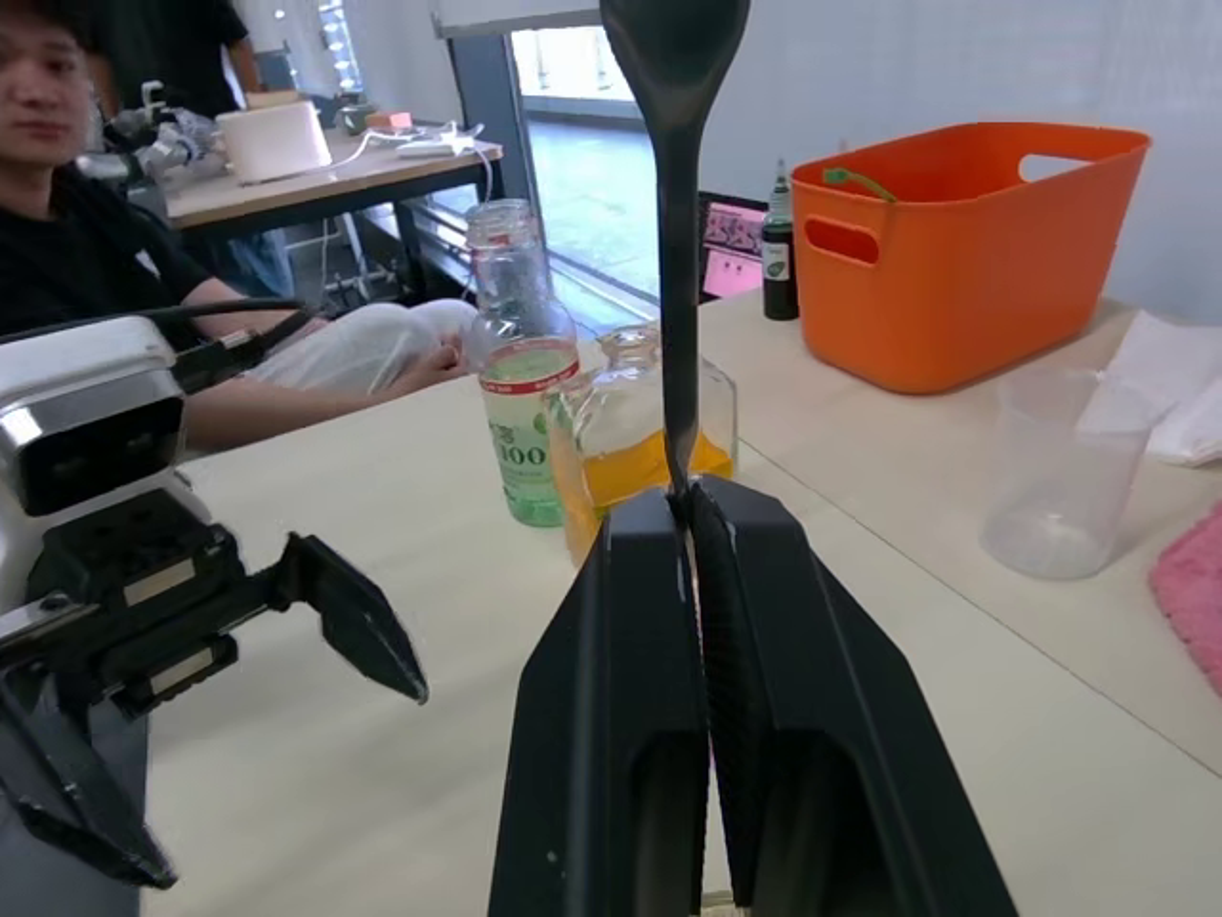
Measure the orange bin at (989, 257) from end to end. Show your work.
Real size ≈ 25.3 cm
Edges: (797, 257), (1112, 257)
Size in pixels = 1112 - 797 = 315 px
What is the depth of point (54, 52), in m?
0.887
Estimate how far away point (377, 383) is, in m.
0.930
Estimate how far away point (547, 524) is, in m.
0.479
